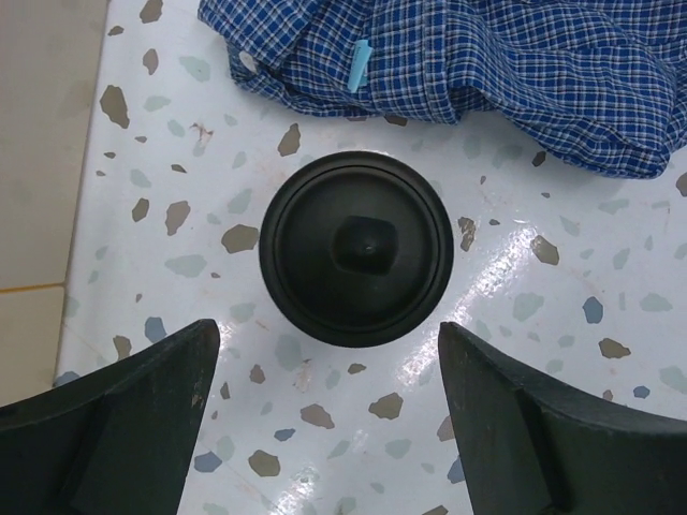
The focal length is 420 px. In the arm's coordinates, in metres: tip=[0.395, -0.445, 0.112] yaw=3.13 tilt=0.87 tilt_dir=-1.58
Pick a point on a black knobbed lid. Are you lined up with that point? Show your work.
Black knobbed lid: at (356, 204)
Where the gripper would land if lowered vertically: (327, 329)
Gap right in the image: about 0.010 m
Gap up in the image: about 0.041 m
Image right, in the arm's axes = (cos(yaw), sin(yaw)) = (cos(3.13), sin(3.13)) = (-1.000, 0.012)
Image up, in the arm's axes = (-sin(yaw), cos(yaw)) = (-0.012, -1.000)
Move = gap right * image right + gap up * image up = 0.010 * (-1.000, 0.012) + 0.041 * (-0.012, -1.000) = (-0.010, -0.041) m
Goal = tip + move = (0.395, -0.445) + (-0.010, -0.041) = (0.385, -0.486) m
Length of the move = sqrt((-0.010)^2 + (-0.041)^2) = 0.042 m
Lined up (within 0.02 m)? 0.042 >= 0.02, so no
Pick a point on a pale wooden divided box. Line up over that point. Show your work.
Pale wooden divided box: at (50, 38)
Where the gripper would land if lowered vertically: (327, 329)
Gap right in the image: about -0.132 m
Gap up in the image: about 0.129 m
Image right, in the arm's axes = (cos(yaw), sin(yaw)) = (cos(3.13), sin(3.13)) = (-1.000, 0.012)
Image up, in the arm's axes = (-sin(yaw), cos(yaw)) = (-0.012, -1.000)
Move = gap right * image right + gap up * image up = -0.132 * (-1.000, 0.012) + 0.129 * (-0.012, -1.000) = (0.130, -0.131) m
Goal = tip + move = (0.395, -0.445) + (0.130, -0.131) = (0.525, -0.576) m
Length of the move = sqrt(0.130^2 + (-0.131)^2) = 0.185 m
Lined up before moving (within 0.02 m)? 0.185 >= 0.02, so no
